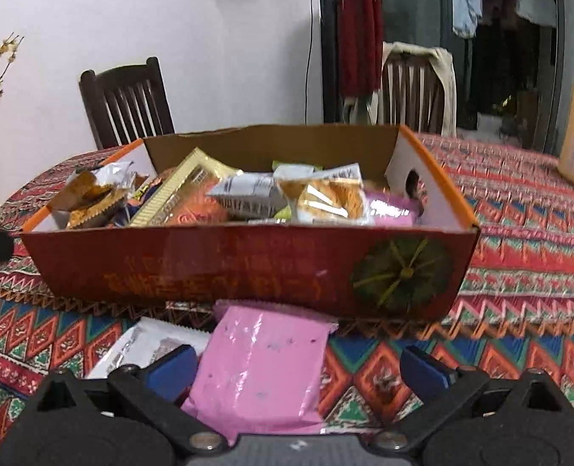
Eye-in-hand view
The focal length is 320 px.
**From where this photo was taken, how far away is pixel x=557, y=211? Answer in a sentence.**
The camera is separated from pixel x=557, y=211 by 304 mm.

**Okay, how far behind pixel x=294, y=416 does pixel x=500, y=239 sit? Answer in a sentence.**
Behind pixel x=294, y=416, at a greater camera distance, sits pixel x=500, y=239, by 134 mm.

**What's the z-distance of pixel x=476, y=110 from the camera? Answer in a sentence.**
From the viewpoint of this photo, pixel x=476, y=110 is 2874 mm away.

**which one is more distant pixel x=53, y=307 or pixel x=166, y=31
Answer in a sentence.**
Of the pair pixel x=53, y=307 and pixel x=166, y=31, the one farther out is pixel x=166, y=31.

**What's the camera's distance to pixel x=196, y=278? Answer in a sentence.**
The image puts pixel x=196, y=278 at a depth of 184 mm.

